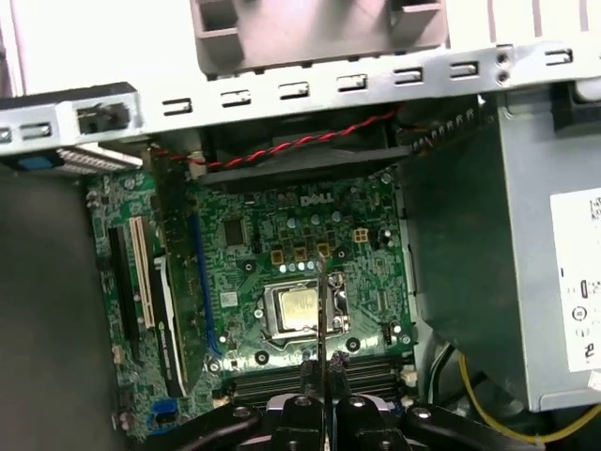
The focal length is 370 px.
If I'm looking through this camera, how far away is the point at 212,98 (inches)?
5.4 inches.
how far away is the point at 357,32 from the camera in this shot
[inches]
11.8 inches.
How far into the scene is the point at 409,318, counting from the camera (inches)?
12.0 inches.
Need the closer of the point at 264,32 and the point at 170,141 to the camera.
The point at 170,141.
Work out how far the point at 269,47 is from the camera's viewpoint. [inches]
11.8 inches.
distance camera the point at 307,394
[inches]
4.8 inches.
